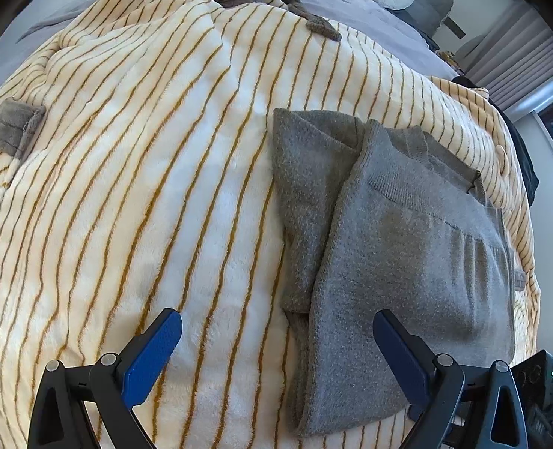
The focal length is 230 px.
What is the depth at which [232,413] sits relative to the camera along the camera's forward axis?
12.8cm

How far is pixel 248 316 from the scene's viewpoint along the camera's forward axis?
0.163 meters

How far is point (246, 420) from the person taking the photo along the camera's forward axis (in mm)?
129

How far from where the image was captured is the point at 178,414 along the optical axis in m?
0.114

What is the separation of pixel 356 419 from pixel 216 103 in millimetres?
325

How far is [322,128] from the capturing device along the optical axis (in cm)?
23.4

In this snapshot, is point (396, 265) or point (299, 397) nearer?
point (299, 397)

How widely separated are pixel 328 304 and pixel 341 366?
0.181ft

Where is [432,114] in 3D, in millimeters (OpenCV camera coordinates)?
(252, -185, 284)

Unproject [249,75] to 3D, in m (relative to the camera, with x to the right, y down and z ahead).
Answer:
(-0.030, -0.171, 0.224)

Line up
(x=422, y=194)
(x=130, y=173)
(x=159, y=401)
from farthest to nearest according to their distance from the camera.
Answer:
1. (x=422, y=194)
2. (x=130, y=173)
3. (x=159, y=401)

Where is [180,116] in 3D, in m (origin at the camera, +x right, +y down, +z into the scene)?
(-0.086, -0.099, 0.181)

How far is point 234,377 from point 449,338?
10.09 inches

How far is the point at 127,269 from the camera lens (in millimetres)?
138

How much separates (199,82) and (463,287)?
0.392m

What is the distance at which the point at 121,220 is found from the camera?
0.478ft

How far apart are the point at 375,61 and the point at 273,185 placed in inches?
10.79

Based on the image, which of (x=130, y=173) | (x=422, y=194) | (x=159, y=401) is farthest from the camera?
(x=422, y=194)

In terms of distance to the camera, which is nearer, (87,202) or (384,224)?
(87,202)

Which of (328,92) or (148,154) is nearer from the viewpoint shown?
(148,154)

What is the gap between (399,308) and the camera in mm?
189

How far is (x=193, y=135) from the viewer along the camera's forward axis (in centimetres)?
18.4

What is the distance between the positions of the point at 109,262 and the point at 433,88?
523mm
